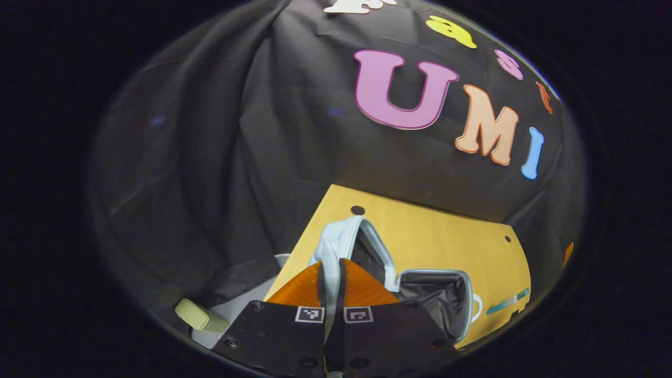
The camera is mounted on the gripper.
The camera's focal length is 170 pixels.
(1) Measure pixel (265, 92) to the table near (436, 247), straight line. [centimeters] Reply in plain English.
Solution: Around 82.0 centimetres.
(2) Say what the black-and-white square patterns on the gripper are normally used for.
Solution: Visual tracking by a camera
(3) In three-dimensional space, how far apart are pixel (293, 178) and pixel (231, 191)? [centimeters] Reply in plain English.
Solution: Best guess: 30.2 centimetres.
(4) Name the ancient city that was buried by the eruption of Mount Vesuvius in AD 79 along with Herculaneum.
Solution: Pompeii
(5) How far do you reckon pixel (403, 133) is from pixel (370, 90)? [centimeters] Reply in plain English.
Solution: That's roughly 18.0 centimetres.
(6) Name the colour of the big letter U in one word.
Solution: Purple
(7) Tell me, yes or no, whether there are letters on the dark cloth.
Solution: Yes, there are.
